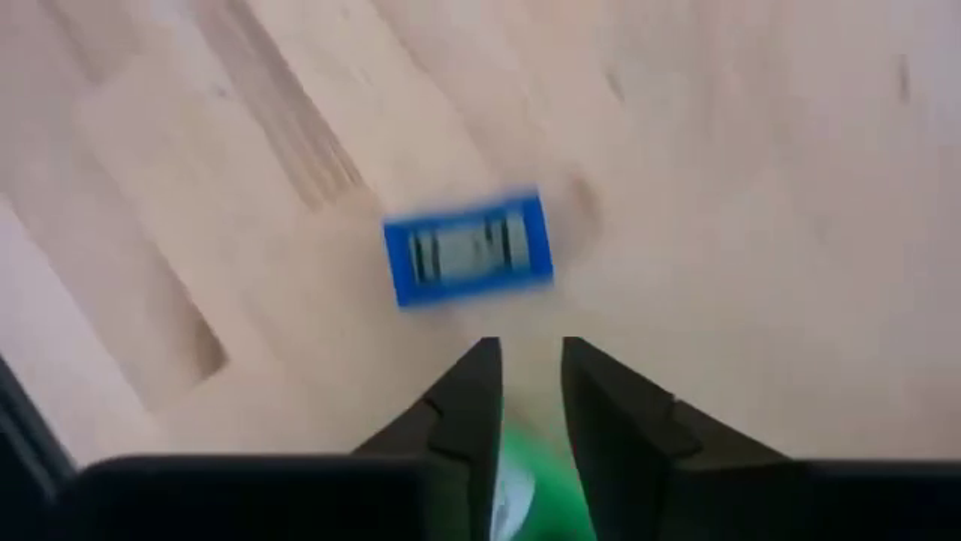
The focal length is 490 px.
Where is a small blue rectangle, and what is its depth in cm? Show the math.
Position in the image: (472, 250)
Edge pixels: (391, 264), (547, 236)
Apparent size = sqrt((547 - 391)^2 + (264 - 236)^2) = 158 px
Actual size: about 6.2 cm
Distance = focal length * actual size / apparent size = 490 * 6.2 / 158 = 19.2 cm
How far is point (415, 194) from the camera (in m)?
0.202
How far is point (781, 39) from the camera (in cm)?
19.0
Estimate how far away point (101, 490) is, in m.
0.035
